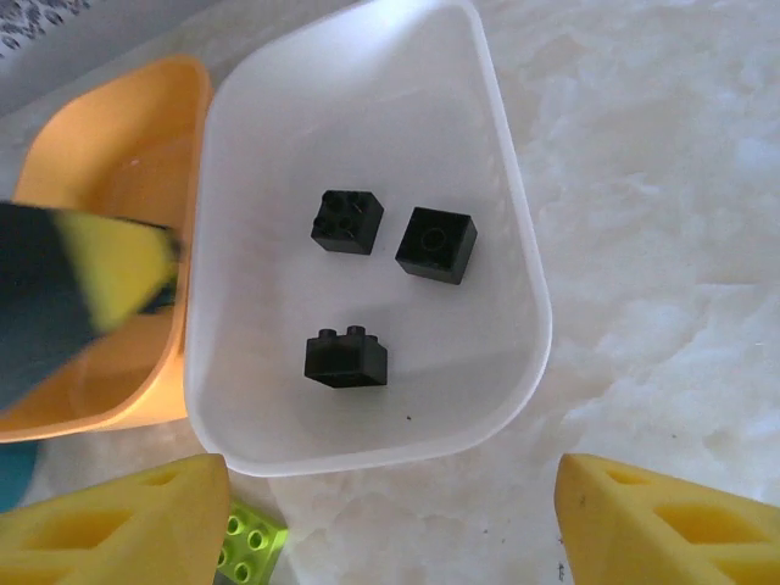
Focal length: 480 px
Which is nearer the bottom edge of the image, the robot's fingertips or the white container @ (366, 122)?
the robot's fingertips
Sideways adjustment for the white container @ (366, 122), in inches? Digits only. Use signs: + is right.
-0.6
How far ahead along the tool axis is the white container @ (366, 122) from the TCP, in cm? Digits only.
26.7
